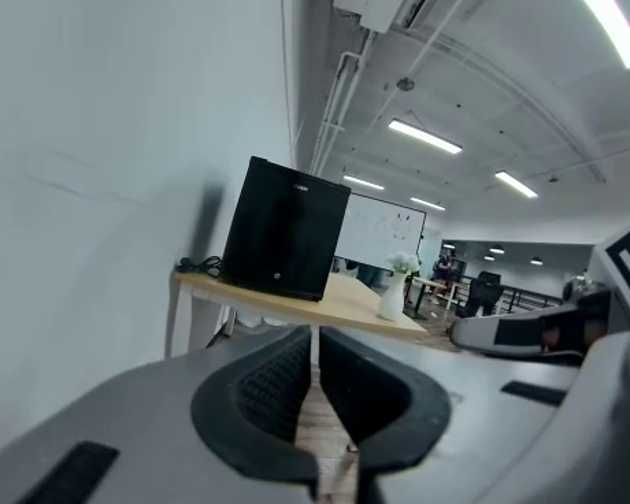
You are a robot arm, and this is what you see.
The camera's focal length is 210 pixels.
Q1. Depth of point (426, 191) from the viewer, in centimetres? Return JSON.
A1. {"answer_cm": 481.0}

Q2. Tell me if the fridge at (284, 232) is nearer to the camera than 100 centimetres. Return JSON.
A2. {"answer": true}

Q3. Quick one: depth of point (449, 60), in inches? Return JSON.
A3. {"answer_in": 69.2}

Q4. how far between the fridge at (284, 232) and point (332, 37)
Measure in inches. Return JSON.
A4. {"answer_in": 117.2}

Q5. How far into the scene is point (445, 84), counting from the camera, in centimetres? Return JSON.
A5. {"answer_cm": 222.0}

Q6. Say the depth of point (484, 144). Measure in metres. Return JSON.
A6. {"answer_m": 3.277}

